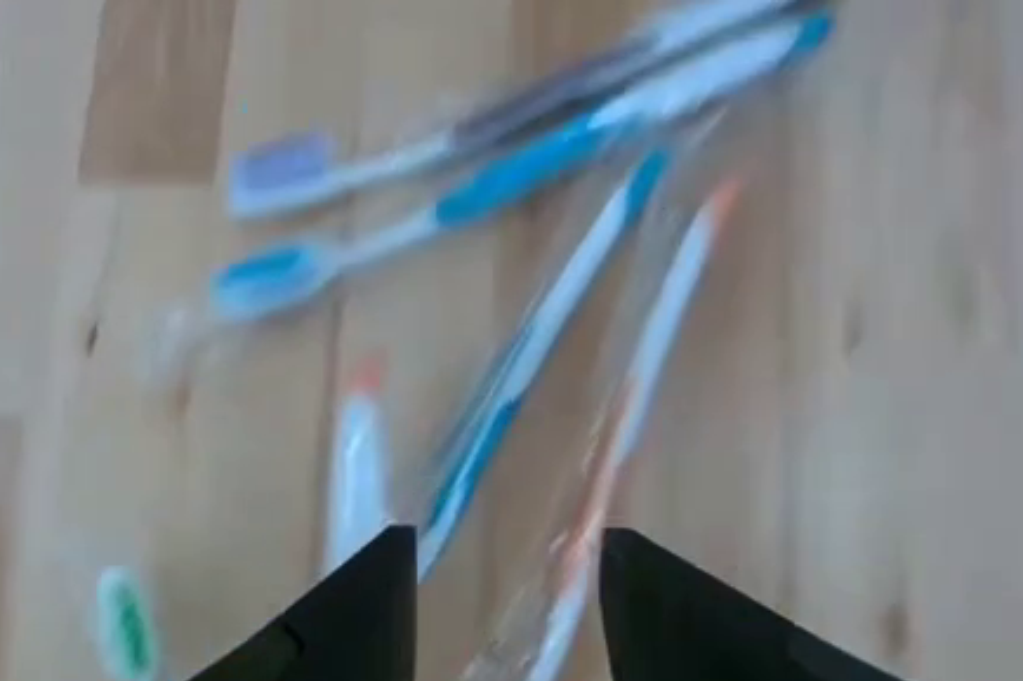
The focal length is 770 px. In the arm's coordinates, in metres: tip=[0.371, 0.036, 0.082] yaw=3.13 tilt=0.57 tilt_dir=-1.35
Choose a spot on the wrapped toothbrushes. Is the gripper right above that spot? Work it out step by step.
Wrapped toothbrushes: at (505, 163)
Where the gripper would land: (528, 563)
Error right in the image ~ -0.003 m
Error up in the image ~ 0.109 m
Image right, in the arm's axes = (cos(yaw), sin(yaw)) = (cos(3.13), sin(3.13)) = (-1.000, 0.012)
Image up, in the arm's axes = (-sin(yaw), cos(yaw)) = (-0.012, -1.000)
Move = error right * image right + error up * image up = -0.003 * (-1.000, 0.012) + 0.109 * (-0.012, -1.000) = (0.002, -0.109) m
Goal = tip + move = (0.371, 0.036) + (0.002, -0.109) = (0.373, -0.073) m
Length of the move = sqrt(0.002**2 + (-0.109)**2) = 0.109 m
Lined up (within 0.02 m)? 0.109 >= 0.02, so no
